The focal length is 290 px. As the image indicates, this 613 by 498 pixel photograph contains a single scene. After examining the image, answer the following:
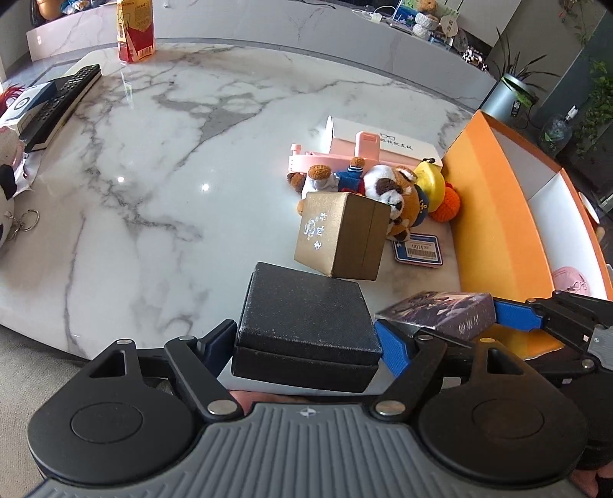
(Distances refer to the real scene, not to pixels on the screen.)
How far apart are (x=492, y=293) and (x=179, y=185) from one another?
12.93 inches

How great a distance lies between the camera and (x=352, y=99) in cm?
42.1

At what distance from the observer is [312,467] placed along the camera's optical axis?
43mm

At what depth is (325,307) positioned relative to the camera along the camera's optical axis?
0.13 metres

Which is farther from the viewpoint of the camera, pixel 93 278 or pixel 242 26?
pixel 242 26

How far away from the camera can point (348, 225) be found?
0.17 metres

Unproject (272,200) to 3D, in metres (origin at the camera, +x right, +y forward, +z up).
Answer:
(-0.034, 0.282, 0.054)

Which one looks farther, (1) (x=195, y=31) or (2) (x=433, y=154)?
(1) (x=195, y=31)

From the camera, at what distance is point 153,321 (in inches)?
7.92

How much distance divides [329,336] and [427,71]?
1925 mm

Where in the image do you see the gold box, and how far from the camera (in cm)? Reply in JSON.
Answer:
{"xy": [340, 236], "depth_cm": 16.7}

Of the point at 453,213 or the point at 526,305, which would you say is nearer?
the point at 526,305

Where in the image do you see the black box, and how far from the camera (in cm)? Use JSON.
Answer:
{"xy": [306, 326], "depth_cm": 12.0}

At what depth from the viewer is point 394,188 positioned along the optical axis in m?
0.25

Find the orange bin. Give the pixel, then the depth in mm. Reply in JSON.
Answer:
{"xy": [494, 214], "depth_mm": 247}

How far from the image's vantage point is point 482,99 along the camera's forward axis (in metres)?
1.51

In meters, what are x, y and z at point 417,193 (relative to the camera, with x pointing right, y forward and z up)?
(0.112, 0.272, 0.063)

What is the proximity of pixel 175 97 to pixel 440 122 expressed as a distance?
0.47 metres

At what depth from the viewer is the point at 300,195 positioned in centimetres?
29.3

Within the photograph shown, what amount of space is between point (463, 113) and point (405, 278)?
0.52 meters
